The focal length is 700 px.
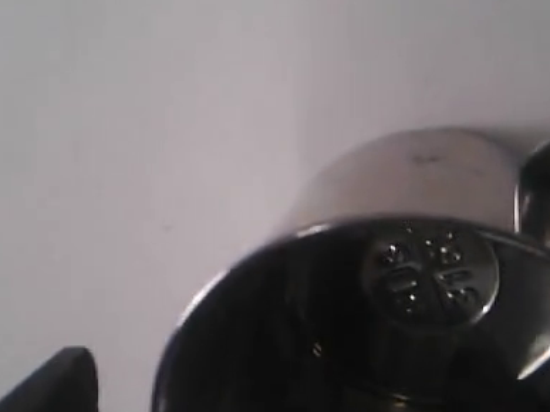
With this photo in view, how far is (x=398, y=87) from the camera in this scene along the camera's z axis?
0.173m

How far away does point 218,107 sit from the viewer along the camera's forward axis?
18.5 centimetres

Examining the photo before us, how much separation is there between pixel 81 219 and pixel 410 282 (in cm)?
9.4

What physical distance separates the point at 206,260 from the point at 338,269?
39 millimetres

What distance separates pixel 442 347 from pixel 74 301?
107 mm

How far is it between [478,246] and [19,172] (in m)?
0.129

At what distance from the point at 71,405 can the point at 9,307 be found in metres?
0.125

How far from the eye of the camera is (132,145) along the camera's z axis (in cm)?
19.3

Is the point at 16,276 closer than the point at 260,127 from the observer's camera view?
No

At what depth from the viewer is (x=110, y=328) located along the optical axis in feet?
0.682

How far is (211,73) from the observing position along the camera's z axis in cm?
18.3

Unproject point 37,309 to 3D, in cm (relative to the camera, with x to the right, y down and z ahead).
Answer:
(-7.2, 3.1, 21.2)

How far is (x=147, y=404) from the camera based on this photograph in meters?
0.212

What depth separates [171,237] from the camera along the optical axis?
0.645ft

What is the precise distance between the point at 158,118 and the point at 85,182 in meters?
0.030

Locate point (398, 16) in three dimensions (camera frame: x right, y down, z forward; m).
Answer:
(0.030, -0.046, 0.170)

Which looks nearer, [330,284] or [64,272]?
[330,284]

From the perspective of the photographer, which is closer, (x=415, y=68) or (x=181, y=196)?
(x=415, y=68)

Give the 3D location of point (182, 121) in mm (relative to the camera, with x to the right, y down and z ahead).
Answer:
(-25, -23, 188)

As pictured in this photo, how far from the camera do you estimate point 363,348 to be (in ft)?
0.602

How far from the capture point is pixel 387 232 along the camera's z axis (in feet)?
0.583
